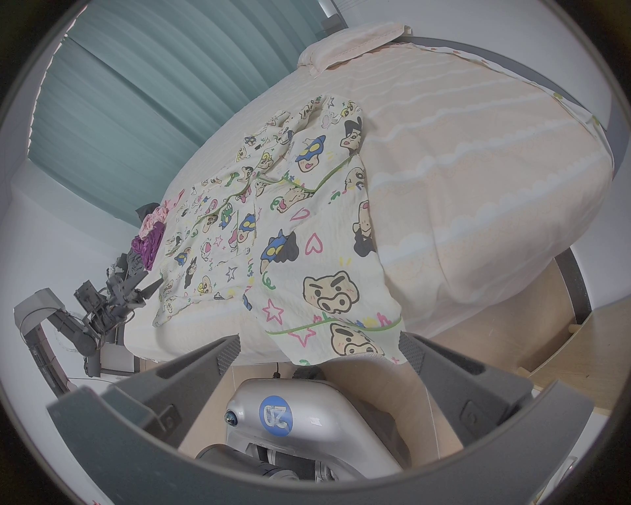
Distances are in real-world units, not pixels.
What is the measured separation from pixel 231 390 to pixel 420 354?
38.81 inches

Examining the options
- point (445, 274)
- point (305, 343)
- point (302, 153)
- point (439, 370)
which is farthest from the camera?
point (302, 153)

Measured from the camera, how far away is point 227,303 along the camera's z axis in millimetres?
220

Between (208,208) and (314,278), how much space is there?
35.0cm

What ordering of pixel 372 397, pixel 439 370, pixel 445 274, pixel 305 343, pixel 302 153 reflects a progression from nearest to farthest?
pixel 439 370 → pixel 445 274 → pixel 305 343 → pixel 302 153 → pixel 372 397

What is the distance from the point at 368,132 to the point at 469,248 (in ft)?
0.65

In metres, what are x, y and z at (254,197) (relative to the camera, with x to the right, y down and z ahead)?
(-0.102, -0.094, 0.271)

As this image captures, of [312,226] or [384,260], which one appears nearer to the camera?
[384,260]

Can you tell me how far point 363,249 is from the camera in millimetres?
150

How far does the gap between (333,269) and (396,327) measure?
0.07 metres

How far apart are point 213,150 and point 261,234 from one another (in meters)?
0.82

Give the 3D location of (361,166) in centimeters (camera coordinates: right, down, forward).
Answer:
(5.4, -10.0, 18.1)

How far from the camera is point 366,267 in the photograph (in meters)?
0.14

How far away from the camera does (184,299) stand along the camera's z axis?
0.27 meters

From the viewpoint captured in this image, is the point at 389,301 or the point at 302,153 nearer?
the point at 389,301

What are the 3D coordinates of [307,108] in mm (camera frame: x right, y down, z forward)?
(-16, -280, 271)

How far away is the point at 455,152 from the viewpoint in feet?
0.45

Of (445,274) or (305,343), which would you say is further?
(305,343)

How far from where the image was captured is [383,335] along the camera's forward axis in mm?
121

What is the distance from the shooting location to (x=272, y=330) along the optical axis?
0.581 ft

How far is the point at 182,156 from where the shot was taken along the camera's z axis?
51.75 inches

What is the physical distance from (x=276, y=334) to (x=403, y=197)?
0.19m

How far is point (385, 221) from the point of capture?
15.2 cm
